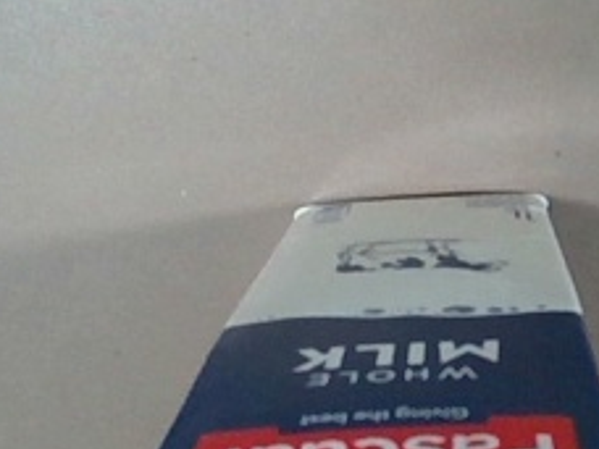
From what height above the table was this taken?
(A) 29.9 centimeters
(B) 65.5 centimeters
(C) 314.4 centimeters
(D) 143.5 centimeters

A

